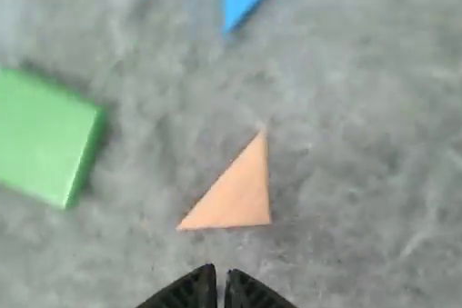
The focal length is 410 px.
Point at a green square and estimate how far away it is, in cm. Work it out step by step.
Location: (38, 133)
Edges: (15, 188), (58, 86)
Size in pixels = √((58 - 15)² + (188 - 86)²) = 111 px
Real size ≈ 3.7 cm
Depth = focal length · real size / size in pixels = 410 · 3.7 / 111 = 13.7 cm
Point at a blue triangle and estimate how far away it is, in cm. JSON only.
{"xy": [241, 9], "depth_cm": 13.3}
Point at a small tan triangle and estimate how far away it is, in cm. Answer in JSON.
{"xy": [236, 200], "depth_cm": 15.7}
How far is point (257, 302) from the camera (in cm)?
11.5
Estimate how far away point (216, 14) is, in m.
0.139
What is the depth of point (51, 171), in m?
0.137
